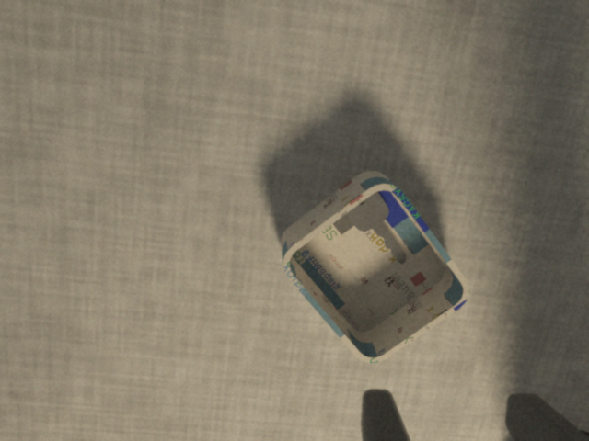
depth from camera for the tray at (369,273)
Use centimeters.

~31.8 cm

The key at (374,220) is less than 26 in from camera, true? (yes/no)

yes

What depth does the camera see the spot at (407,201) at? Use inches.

~10.7 in

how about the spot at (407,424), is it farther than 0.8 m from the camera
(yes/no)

no

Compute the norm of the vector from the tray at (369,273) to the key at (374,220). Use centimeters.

~3.6 cm

